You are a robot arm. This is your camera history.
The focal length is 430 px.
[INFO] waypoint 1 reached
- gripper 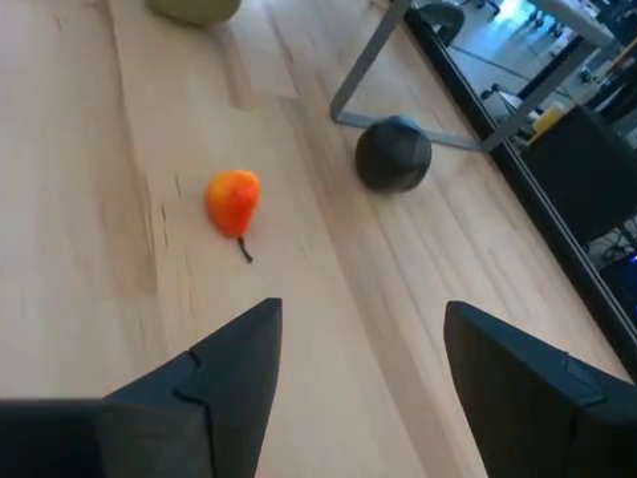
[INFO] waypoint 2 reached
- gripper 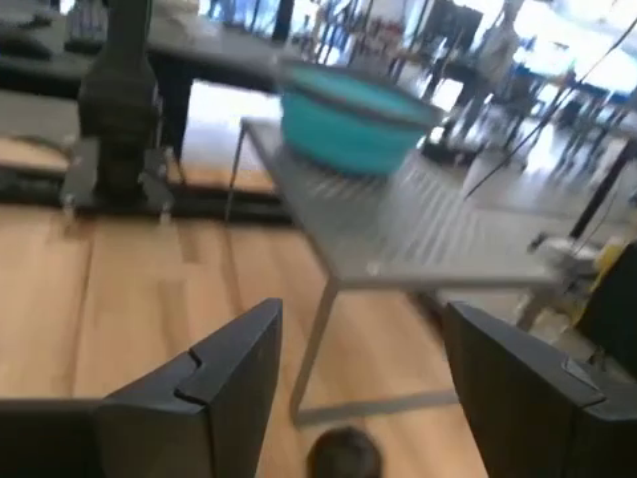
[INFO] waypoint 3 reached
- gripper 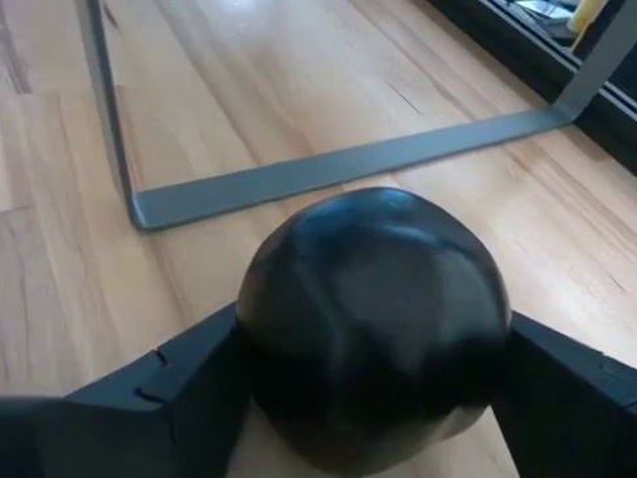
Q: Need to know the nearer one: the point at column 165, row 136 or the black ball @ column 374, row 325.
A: the black ball @ column 374, row 325
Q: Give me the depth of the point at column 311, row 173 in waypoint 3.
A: about 15.2 centimetres
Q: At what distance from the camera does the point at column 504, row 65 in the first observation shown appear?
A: about 396.3 centimetres
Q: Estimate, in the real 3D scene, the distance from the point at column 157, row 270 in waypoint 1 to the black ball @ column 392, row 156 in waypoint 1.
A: about 18.0 centimetres
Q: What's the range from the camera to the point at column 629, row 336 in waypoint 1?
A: about 37.5 centimetres
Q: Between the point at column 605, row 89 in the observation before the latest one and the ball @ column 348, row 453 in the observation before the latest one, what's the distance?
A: about 452.2 centimetres
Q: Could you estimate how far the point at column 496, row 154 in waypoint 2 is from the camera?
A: about 453.5 centimetres
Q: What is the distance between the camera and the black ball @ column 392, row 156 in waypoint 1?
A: about 30.6 centimetres
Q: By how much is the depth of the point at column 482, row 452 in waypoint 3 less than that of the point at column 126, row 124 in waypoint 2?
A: 37.7 centimetres
